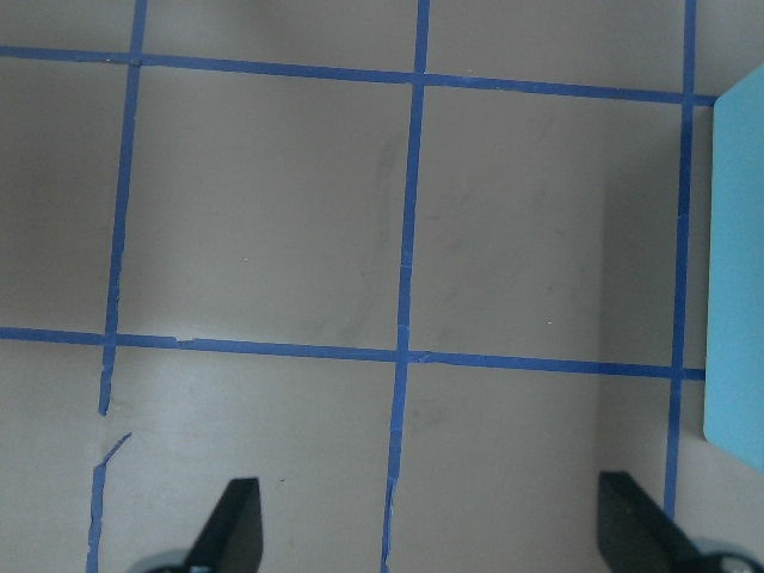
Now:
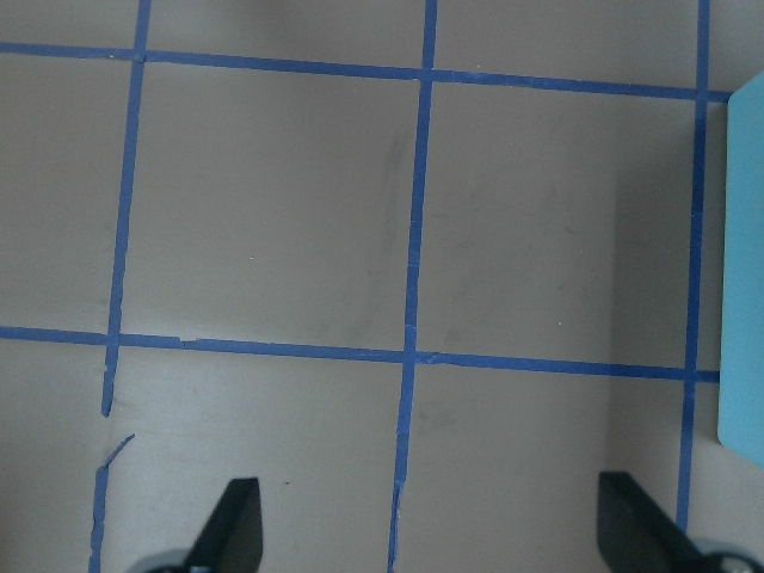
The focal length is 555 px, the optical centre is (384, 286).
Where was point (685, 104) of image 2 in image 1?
[672, 108]
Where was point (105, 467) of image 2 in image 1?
[103, 465]
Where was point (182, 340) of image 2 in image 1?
[178, 340]
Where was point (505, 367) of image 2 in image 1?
[496, 365]
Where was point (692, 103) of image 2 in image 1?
[679, 107]
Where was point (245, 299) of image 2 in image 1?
[240, 299]
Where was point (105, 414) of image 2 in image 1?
[102, 413]
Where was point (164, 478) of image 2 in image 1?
[160, 476]
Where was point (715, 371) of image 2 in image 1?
[701, 369]
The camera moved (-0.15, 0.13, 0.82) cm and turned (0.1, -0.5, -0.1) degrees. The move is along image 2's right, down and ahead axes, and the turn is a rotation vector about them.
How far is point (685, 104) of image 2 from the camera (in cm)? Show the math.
Same point in image 1: (672, 108)
Lens distortion: small
Corrected for the turn = (672, 108) rotated by (-0.1, 0.5, 0.1) degrees = (678, 109)
Shift in x = 678 - 685 = -7 px, too small to triangulate
Estimated depth ≈ 47.3 cm
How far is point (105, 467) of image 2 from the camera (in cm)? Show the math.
Same point in image 1: (103, 465)
Lens distortion: small
Corrected for the turn = (103, 465) rotated by (-0.1, 0.5, 0.1) degrees = (109, 465)
Shift in x = 109 - 105 = 4 px, too small to triangulate
Estimated depth ≈ 45.8 cm
